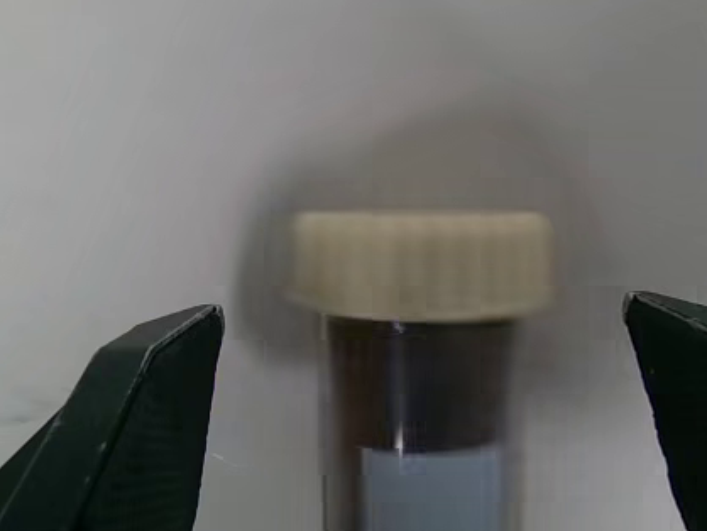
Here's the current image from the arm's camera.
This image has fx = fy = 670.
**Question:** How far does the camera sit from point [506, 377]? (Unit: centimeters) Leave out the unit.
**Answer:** 9.4

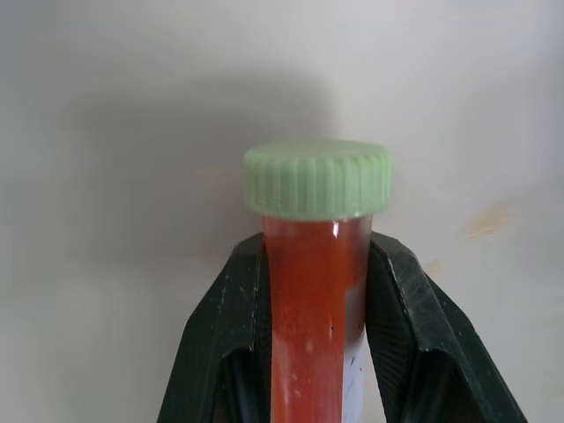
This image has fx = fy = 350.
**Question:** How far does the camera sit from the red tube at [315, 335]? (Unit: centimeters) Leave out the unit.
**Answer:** 7.9

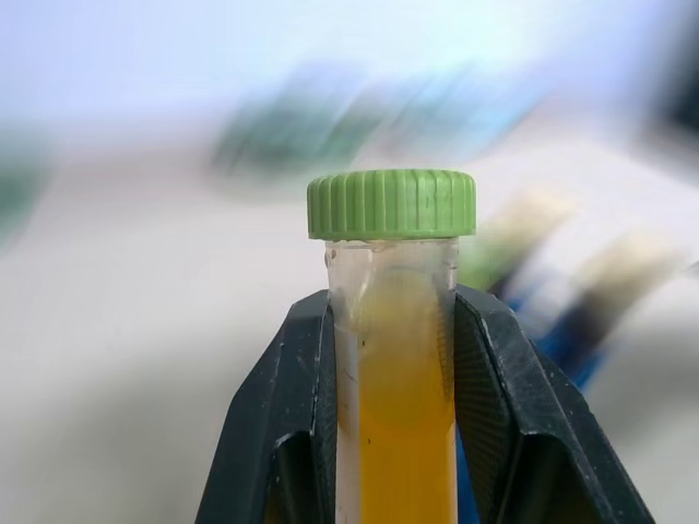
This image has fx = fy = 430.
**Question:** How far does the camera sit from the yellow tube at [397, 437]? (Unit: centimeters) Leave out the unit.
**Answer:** 8.4

